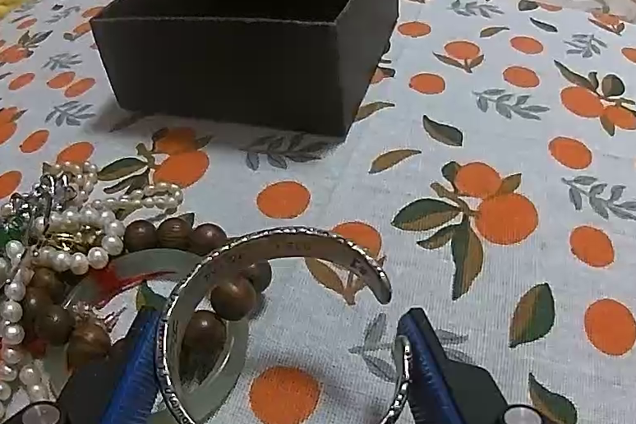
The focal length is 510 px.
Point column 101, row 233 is 1.7 centimeters above the tabletop.
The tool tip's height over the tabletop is 2.6 centimeters.
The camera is 14.2 centimeters above the tabletop.
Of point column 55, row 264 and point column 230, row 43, point column 55, row 264 is lower.
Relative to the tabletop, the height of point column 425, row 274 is 0.0 centimeters.
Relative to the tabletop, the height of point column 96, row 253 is 1.6 centimeters.
